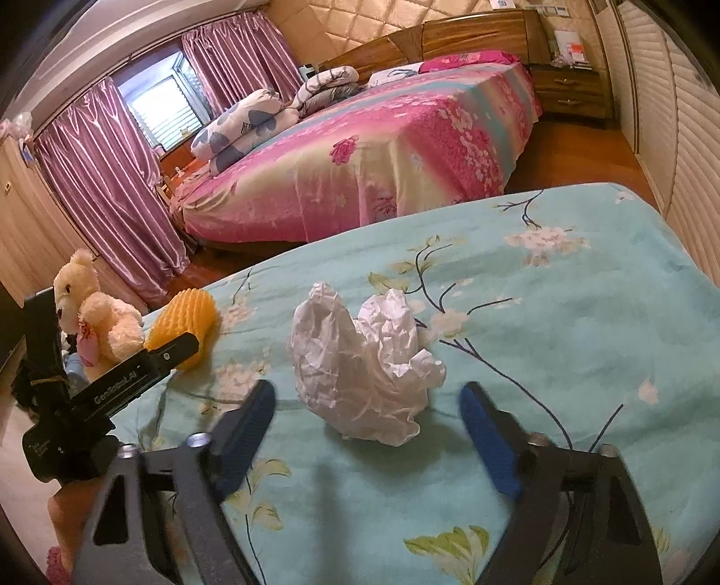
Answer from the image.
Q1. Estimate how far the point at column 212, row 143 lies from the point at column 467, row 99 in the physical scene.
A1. 1.316 m

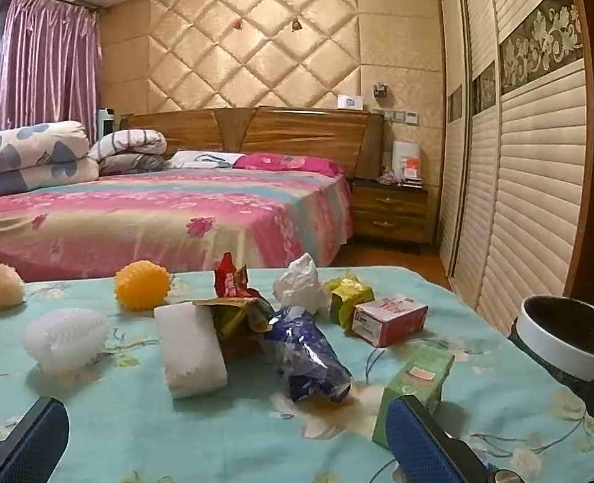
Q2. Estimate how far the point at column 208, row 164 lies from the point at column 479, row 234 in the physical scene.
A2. 1.718 m

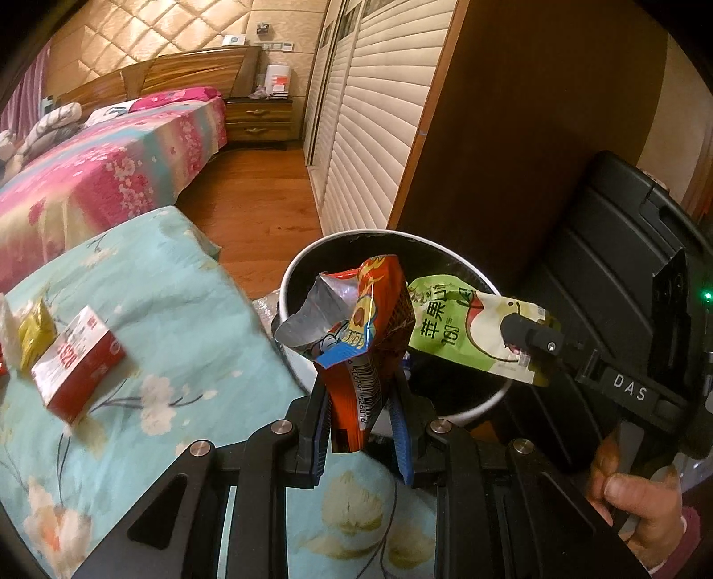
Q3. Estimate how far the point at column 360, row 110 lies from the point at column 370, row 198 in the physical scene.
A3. 0.295 m

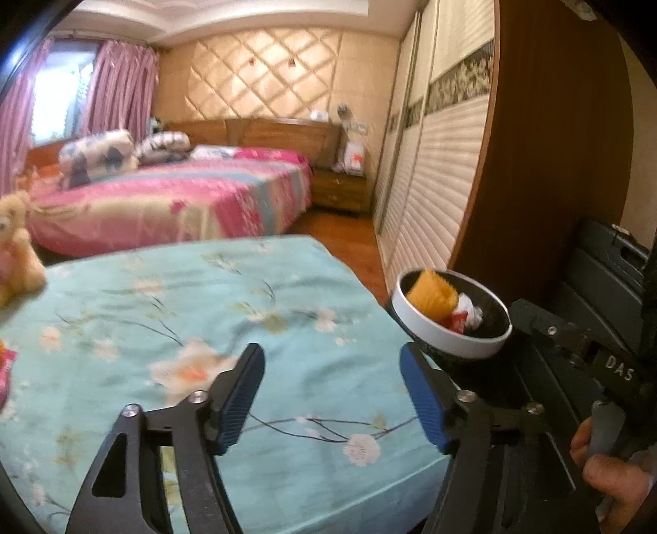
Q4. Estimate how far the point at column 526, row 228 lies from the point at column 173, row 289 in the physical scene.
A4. 0.772 m

